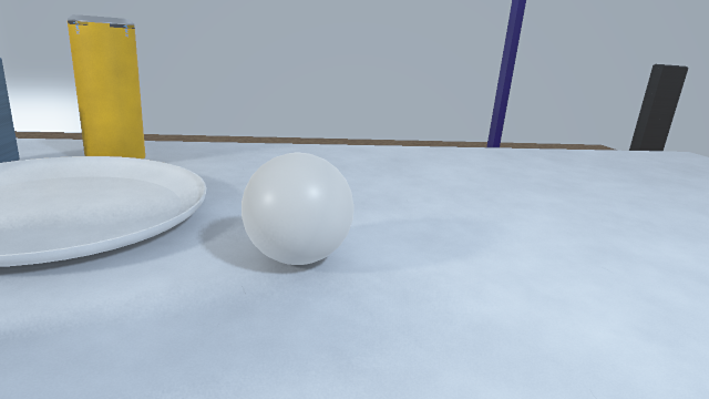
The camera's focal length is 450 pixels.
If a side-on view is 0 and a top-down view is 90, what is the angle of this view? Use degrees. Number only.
19
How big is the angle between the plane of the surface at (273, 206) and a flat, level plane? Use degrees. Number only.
70
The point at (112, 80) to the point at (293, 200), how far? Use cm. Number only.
27
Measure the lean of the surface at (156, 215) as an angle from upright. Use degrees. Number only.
90
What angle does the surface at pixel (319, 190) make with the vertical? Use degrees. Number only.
39
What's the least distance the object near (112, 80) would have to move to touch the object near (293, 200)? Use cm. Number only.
21
